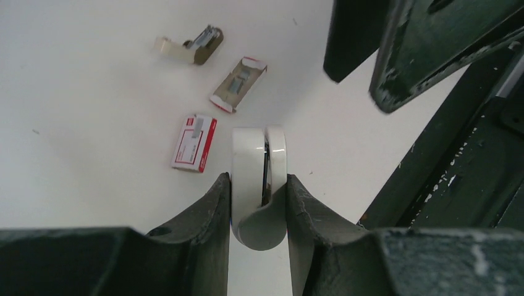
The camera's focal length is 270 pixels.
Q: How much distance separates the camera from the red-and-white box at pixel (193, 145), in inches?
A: about 12.1 inches
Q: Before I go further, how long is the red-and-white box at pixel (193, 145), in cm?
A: about 6.7 centimeters
